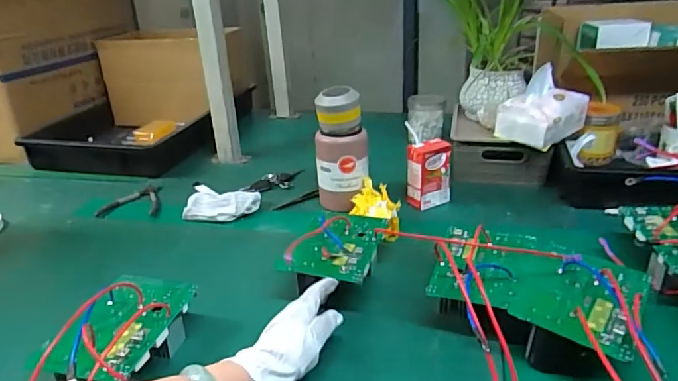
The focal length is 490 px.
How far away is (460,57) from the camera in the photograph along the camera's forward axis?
1.982m

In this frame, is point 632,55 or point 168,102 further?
point 168,102

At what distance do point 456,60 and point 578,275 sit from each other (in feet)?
5.176

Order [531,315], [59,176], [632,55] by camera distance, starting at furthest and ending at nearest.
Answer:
[59,176], [632,55], [531,315]

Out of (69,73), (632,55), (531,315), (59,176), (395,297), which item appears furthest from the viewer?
(69,73)

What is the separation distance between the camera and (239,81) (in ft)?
4.558

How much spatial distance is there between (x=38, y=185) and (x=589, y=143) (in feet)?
3.557

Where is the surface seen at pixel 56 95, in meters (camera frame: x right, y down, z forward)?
(-0.675, -0.226, 1.150)

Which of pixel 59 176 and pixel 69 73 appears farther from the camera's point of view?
pixel 69 73

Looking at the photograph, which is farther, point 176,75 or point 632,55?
point 176,75

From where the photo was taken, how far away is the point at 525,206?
84.3 centimetres

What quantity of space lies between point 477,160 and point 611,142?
264 millimetres

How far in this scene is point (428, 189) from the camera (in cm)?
83.8

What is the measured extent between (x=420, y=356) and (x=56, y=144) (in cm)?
86.1

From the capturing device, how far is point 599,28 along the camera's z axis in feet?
3.453

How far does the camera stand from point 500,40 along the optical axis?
3.029 feet

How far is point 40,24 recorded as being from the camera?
41.41 inches

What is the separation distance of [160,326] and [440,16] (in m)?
1.670

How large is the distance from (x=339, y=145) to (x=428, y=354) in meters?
0.374

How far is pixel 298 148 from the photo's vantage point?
1.129m

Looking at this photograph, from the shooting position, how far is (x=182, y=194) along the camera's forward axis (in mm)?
935

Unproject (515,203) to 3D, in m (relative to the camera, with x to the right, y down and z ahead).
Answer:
(0.299, 0.021, 0.854)

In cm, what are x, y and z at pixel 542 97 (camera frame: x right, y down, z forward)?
(33.9, -15.7, 84.1)
